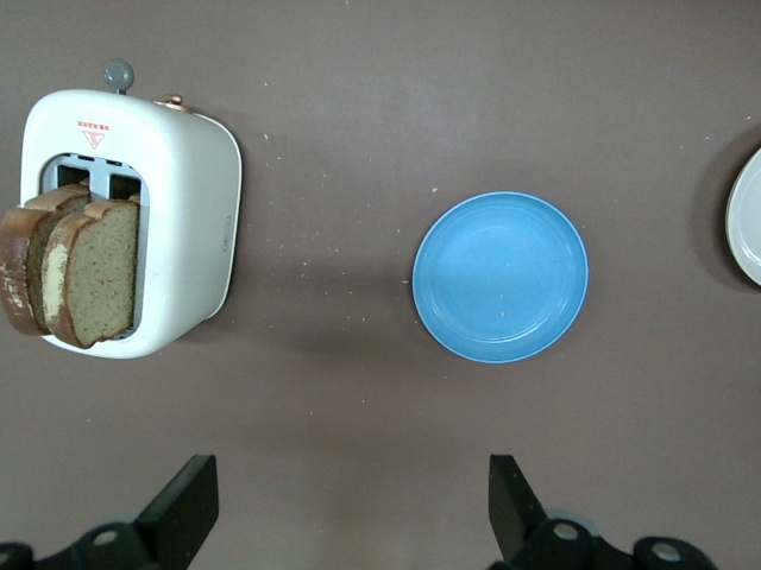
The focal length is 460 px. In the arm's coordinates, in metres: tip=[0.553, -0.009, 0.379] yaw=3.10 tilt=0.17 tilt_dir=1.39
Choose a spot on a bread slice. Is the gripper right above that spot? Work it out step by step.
Bread slice: pixel (27, 226)
Going straight down, the gripper lands at: (383, 258)
Error right in the picture ≈ -0.236 m
Error up in the picture ≈ 0.068 m
Picture right, in the arm's axes = (cos(yaw), sin(yaw)) = (cos(3.10), sin(3.10)) = (-0.999, 0.042)
Picture up, in the arm's axes = (-sin(yaw), cos(yaw)) = (-0.042, -0.999)
Move = error right * picture right + error up * picture up = -0.236 * (-0.999, 0.042) + 0.068 * (-0.042, -0.999) = (0.233, -0.078) m
New position = tip + move = (0.553, -0.009) + (0.233, -0.078) = (0.786, -0.087) m
Length of the move = sqrt(0.233^2 + (-0.078)^2) = 0.246 m
Lined up (within 0.02 m)? 0.246 >= 0.02, so no
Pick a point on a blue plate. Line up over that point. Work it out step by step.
Blue plate: pixel (501, 273)
Going straight down, the gripper lands at: (383, 258)
Error right in the picture ≈ 0.137 m
Error up in the picture ≈ -0.018 m
Picture right, in the arm's axes = (cos(yaw), sin(yaw)) = (cos(3.10), sin(3.10)) = (-0.999, 0.042)
Picture up, in the arm's axes = (-sin(yaw), cos(yaw)) = (-0.042, -0.999)
Move = error right * picture right + error up * picture up = 0.137 * (-0.999, 0.042) + (-0.018) * (-0.042, -0.999) = (-0.136, 0.024) m
New position = tip + move = (0.553, -0.009) + (-0.136, 0.024) = (0.417, 0.015) m
Length of the move = sqrt((-0.136)^2 + 0.024^2) = 0.138 m
Lined up before moving (within 0.02 m)? 0.138 >= 0.02, so no
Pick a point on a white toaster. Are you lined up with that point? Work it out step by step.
White toaster: pixel (162, 151)
Going straight down, the gripper lands at: (383, 258)
Error right in the picture ≈ -0.168 m
Error up in the picture ≈ 0.118 m
Picture right, in the arm's axes = (cos(yaw), sin(yaw)) = (cos(3.10), sin(3.10)) = (-0.999, 0.042)
Picture up, in the arm's axes = (-sin(yaw), cos(yaw)) = (-0.042, -0.999)
Move = error right * picture right + error up * picture up = -0.168 * (-0.999, 0.042) + 0.118 * (-0.042, -0.999) = (0.163, -0.125) m
New position = tip + move = (0.553, -0.009) + (0.163, -0.125) = (0.716, -0.134) m
Length of the move = sqrt(0.163^2 + (-0.125)^2) = 0.205 m
Lined up (within 0.02 m)? 0.205 >= 0.02, so no
